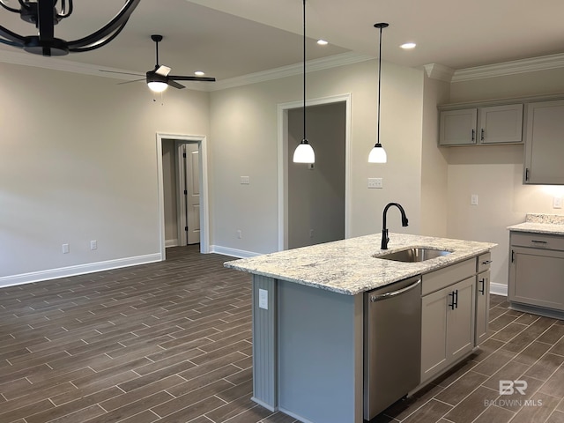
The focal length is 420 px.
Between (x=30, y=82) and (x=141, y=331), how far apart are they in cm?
377

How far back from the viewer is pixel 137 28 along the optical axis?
4.41 metres

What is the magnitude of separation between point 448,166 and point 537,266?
1619 mm

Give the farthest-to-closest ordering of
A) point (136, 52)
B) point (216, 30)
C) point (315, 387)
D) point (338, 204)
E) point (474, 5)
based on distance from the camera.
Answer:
point (338, 204) > point (136, 52) > point (216, 30) > point (474, 5) > point (315, 387)

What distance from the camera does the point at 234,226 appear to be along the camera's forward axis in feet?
24.1

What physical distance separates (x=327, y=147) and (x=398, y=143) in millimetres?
2530

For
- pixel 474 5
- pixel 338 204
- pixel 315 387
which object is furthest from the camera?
pixel 338 204

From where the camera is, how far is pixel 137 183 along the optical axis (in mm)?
6668

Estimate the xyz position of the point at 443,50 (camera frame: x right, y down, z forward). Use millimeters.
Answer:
(1599, -1590, 4188)

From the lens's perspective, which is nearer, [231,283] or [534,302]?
[534,302]

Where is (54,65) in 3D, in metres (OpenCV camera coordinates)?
(-3.04, -1.94, 5.64)

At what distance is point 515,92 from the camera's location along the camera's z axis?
4.75 m

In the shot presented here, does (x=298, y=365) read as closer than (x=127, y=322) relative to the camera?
Yes

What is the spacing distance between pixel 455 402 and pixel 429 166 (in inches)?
116

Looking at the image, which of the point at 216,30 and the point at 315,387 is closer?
the point at 315,387

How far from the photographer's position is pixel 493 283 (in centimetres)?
510

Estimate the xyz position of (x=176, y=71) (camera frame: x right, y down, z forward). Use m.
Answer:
(-1.59, -2.11, 6.39)

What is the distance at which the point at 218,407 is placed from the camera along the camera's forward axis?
266cm

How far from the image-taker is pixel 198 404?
2.69 meters

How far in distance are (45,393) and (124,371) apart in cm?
52

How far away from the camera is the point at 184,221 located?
8.54 m

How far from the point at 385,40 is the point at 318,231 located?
406cm

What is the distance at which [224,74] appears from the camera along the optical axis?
664cm
